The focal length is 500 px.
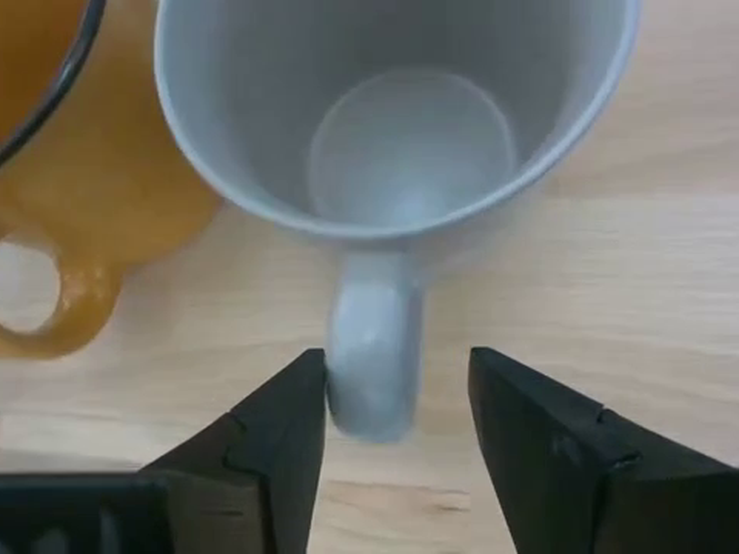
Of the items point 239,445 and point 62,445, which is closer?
point 239,445

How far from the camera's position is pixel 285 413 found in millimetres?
73

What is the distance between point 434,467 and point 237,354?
176mm

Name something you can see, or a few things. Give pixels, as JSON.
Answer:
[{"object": "light grey mug", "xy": [385, 125]}]

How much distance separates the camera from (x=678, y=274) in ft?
0.56

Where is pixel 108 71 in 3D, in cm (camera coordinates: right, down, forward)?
(-6.7, -5.3, 12.5)

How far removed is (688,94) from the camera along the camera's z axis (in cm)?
17.9

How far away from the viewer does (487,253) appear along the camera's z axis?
0.593 ft

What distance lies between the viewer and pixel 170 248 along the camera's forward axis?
195 mm

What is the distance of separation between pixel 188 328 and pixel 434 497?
197mm

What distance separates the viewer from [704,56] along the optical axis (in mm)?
180

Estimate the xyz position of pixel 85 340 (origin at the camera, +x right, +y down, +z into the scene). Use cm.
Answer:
(-10.0, 2.2, 17.0)

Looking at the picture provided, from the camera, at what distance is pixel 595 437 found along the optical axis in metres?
0.07

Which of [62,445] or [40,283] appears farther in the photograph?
[62,445]

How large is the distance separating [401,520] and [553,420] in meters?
0.27

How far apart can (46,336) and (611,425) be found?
0.544 ft

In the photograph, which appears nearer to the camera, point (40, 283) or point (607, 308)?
point (607, 308)

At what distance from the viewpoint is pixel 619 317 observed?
170 mm
